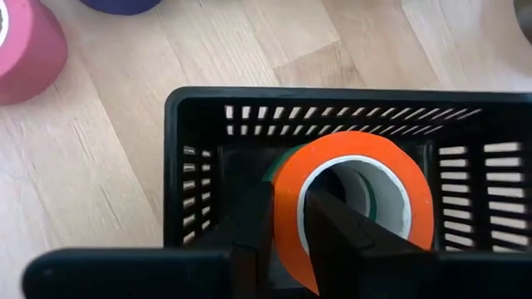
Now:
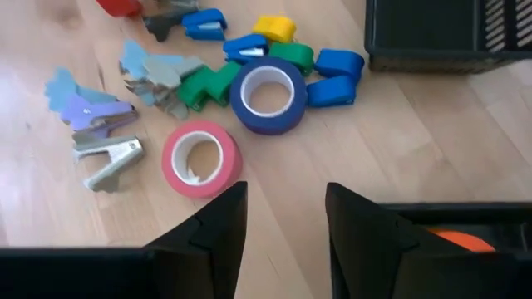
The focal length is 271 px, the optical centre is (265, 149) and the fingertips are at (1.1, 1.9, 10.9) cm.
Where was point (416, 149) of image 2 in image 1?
[319, 48]
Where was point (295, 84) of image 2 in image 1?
out of view
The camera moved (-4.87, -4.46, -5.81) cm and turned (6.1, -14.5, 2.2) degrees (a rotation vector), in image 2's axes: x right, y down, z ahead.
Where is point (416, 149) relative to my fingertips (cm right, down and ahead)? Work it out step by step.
Match in image 1: (319, 48)
Lens distortion: small
Without the rotation = (319, 48) rotated by (-6.1, 14.5, -2.2) degrees = (389, 69)
Disparity in y = 69 - 149 = -80 px
Pixels from centre = 69 - 149 = -80 px
Depth = (focal length * move down - pixels from centre * move ahead) / disparity = (271 * (-4.46) - (-80) * (-5.81)) / (-80) = (-1208.66 - 464.8) / (-80) = -1673.46 / (-80) = 20.9 cm
Right of the camera ≈ 11.8 cm
Down from the camera ≈ 0.0 cm
Offset = (right, down, depth) - fingertips = (11.8, 0.0, 20.9) - (1.1, 1.9, 10.9) = (10.7, -1.9, 10.0) cm
Between the fingers? no
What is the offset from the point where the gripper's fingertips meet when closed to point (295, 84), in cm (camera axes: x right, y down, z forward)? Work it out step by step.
Match in image 1: out of view, so can't triangulate
Depth by eye ≈ 21.0 cm
Right of the camera = (x - centre x) * depth / focal length = (295 - 265) * 21.0 / 271 = 2.3 cm
Down from the camera = (y - centre y) * depth / focal length = (84 - 149) * 21.0 / 271 = -5.0 cm
Offset = (right, down, depth) - fingertips = (2.3, -5.0, 21.0) - (1.1, 1.9, 10.9) = (1.2, -6.9, 10.1) cm
Between the fingers? no
